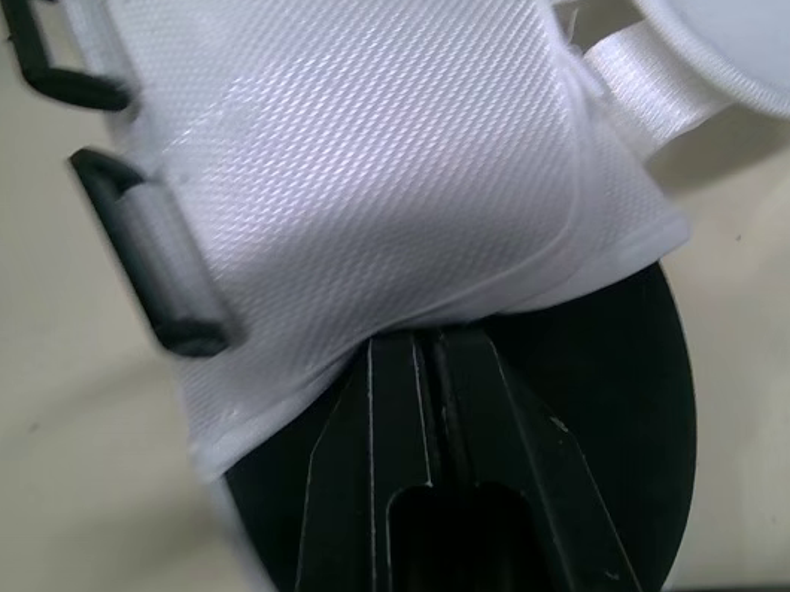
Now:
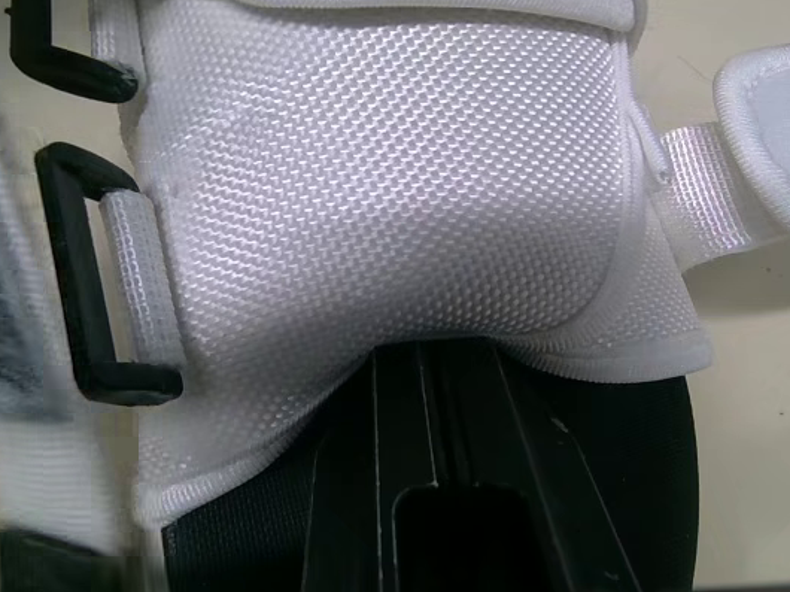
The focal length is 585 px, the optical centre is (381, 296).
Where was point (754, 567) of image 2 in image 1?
[713, 403]
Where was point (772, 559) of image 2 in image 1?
[726, 394]
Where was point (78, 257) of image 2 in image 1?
moved
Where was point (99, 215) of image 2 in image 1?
moved
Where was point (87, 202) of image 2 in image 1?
moved
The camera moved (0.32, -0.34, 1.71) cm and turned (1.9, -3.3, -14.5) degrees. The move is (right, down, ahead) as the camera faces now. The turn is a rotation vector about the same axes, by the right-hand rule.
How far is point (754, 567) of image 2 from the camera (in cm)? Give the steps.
Same point in image 1: (713, 403)
Lens distortion: small
Without the rotation = (713, 403) rotated by (-1.9, 3.3, 14.5) degrees = (720, 515)
Disparity in y = 515 - 567 = -52 px
Pixels from centre = 515 - 296 = 219 px
Depth = (focal length * move down - pixels from centre * move ahead) / disparity = (585 * (-0.34) - 219 * 1.71) / (-52) = (-198.9 - 374.49) / (-52) = -573.39 / (-52) = 11.0 cm
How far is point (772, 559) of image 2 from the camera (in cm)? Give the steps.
Same point in image 1: (726, 394)
Lens distortion: small
Without the rotation = (726, 394) rotated by (-1.9, 3.3, 14.5) degrees = (736, 509)
Disparity in y = 509 - 559 = -50 px
Pixels from centre = 509 - 296 = 213 px
Depth = (focal length * move down - pixels from centre * move ahead) / disparity = (585 * (-0.34) - 213 * 1.71) / (-50) = (-198.9 - 364.23) / (-50) = -563.13 / (-50) = 11.3 cm
